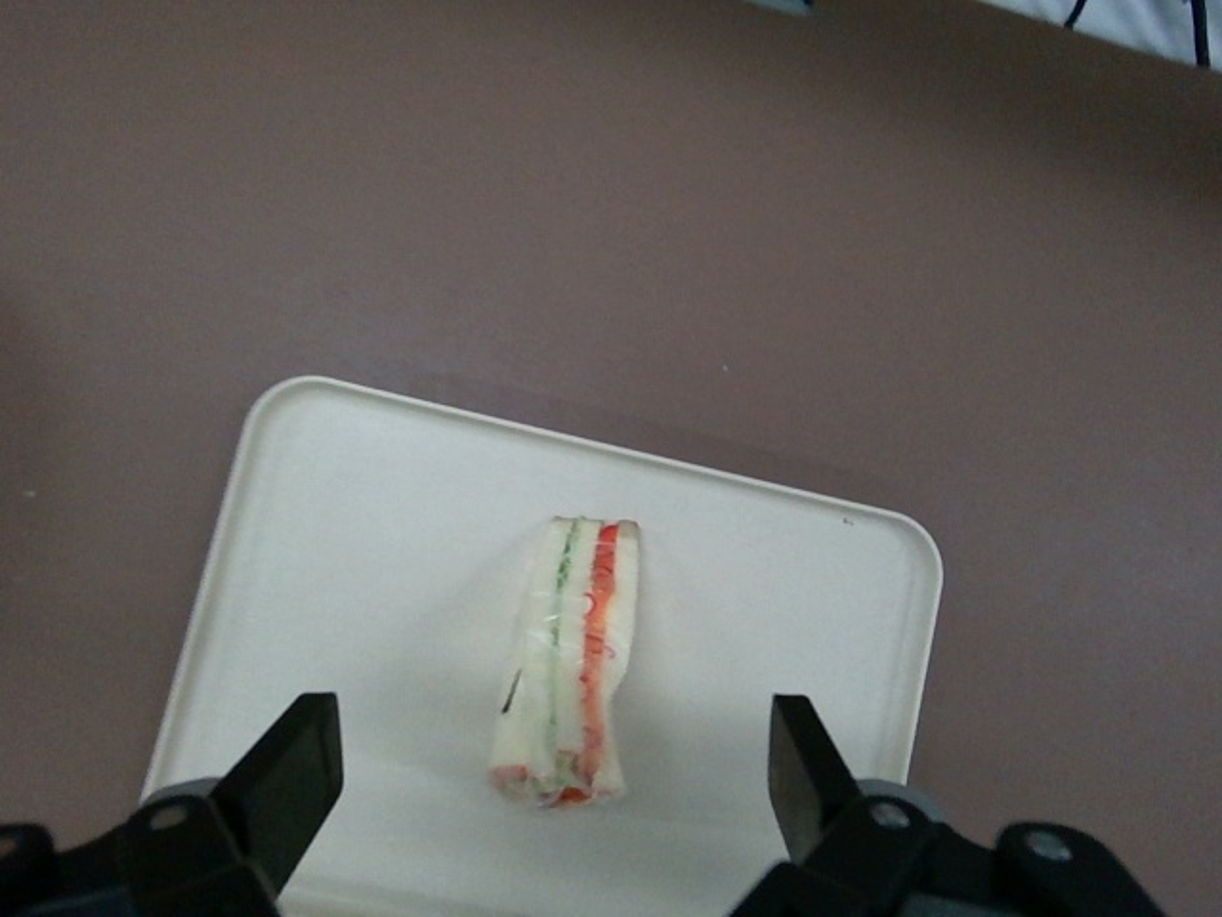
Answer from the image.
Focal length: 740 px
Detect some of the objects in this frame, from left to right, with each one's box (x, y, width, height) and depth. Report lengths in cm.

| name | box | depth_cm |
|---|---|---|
| white tray | [147, 378, 794, 539] | 38.5 |
| wrapped sandwich | [491, 518, 149, 288] | 33.9 |

